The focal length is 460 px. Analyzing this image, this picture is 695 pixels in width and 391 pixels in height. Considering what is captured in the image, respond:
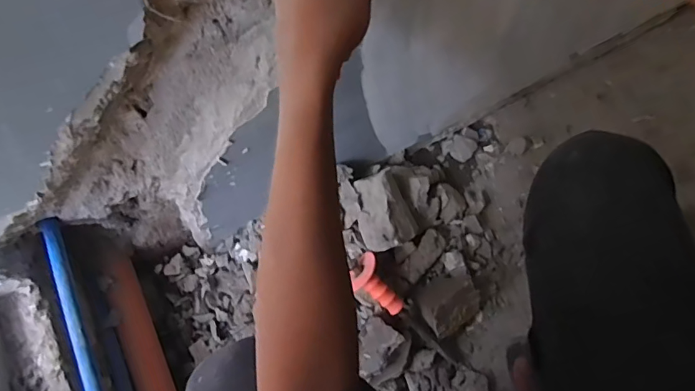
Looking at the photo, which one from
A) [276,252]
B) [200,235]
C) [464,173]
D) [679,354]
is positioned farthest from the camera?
[464,173]

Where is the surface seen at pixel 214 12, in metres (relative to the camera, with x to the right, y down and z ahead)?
(-0.141, -0.193, 0.484)

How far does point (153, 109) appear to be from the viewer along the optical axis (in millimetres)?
564

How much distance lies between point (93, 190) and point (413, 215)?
50.3 centimetres

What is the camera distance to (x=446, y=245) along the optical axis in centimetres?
84.8

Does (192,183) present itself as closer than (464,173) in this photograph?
Yes

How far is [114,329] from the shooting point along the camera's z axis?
2.413 ft

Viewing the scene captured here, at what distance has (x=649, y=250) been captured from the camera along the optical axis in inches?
17.17

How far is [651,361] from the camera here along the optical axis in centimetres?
43.7

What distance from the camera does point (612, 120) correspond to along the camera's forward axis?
94.6 cm

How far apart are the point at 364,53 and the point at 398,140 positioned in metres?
0.287

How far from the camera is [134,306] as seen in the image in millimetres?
755

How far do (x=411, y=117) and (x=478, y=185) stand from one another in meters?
0.221

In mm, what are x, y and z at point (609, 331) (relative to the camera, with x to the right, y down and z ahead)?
(262, 136, 458)

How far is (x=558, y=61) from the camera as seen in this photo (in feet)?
2.810

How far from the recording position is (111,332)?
731 mm

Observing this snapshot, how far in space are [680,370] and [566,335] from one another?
0.098 meters

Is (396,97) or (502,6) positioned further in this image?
(396,97)

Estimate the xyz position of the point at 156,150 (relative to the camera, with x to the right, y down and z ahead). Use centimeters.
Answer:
(-25.4, -5.9, 61.0)

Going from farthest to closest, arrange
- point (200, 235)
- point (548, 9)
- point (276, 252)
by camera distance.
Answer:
point (200, 235)
point (548, 9)
point (276, 252)

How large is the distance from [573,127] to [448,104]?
0.310 meters

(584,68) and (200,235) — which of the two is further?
(584,68)

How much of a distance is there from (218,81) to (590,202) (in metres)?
0.430
